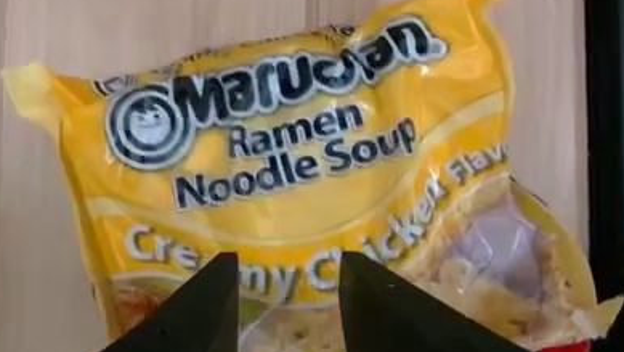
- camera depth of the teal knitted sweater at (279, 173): not visible
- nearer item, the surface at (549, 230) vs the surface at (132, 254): the surface at (132, 254)
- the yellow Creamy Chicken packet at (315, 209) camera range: 13.3 centimeters
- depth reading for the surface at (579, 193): 18.3 centimeters
